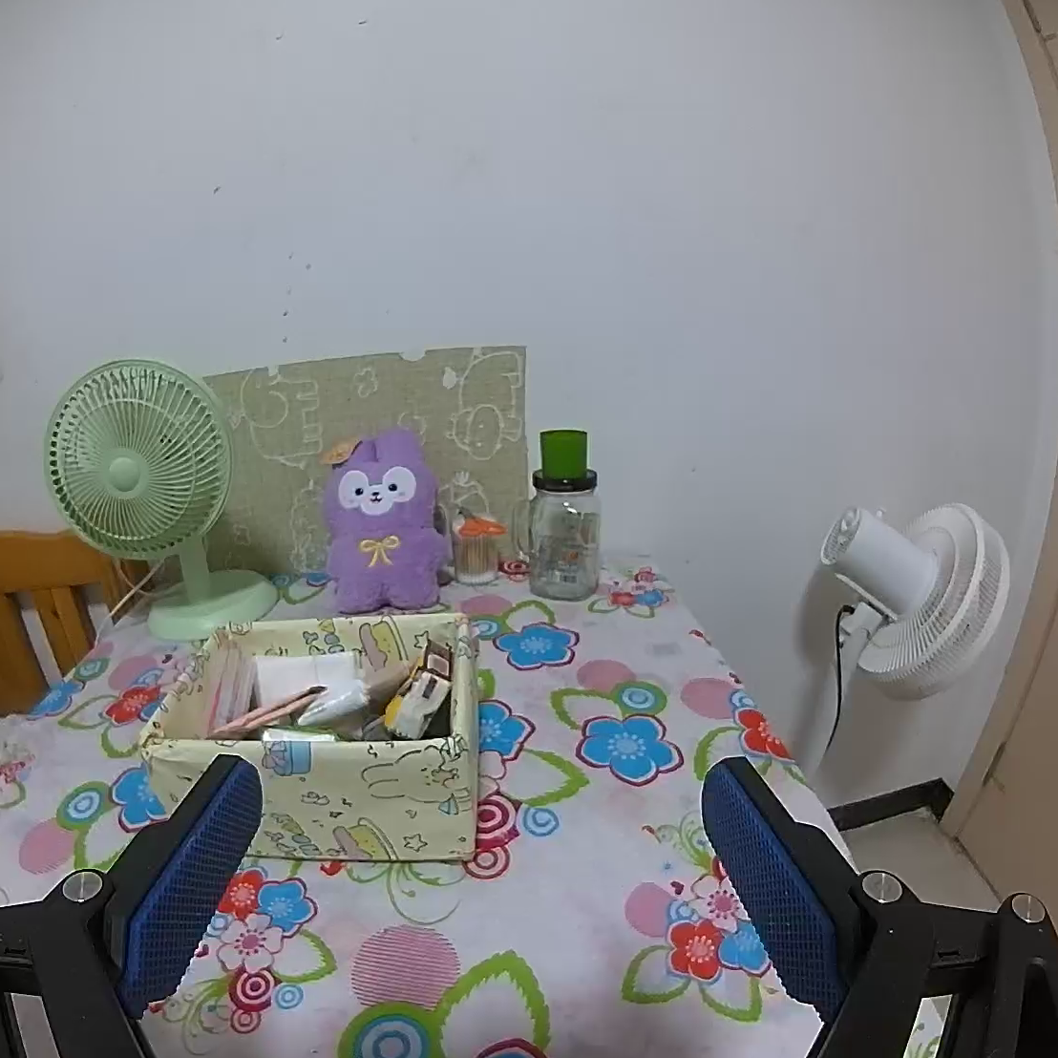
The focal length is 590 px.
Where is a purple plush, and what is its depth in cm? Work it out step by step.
Location: (381, 492)
Endpoints: (326, 524), (432, 517)
Apparent size = √((432 - 326)² + (524 - 517)²) = 106 px
Actual size ≈ 12.5 cm
Distance = focal length × actual size / apparent size = 590 × 12.5 / 106 = 69.6 cm
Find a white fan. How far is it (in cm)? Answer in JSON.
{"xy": [933, 586], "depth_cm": 61.0}
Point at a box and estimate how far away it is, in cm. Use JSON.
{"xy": [397, 797], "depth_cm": 31.1}
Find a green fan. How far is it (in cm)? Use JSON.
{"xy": [137, 439], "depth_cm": 49.1}
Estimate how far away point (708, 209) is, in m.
0.61
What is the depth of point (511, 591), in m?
0.70
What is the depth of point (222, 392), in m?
0.69
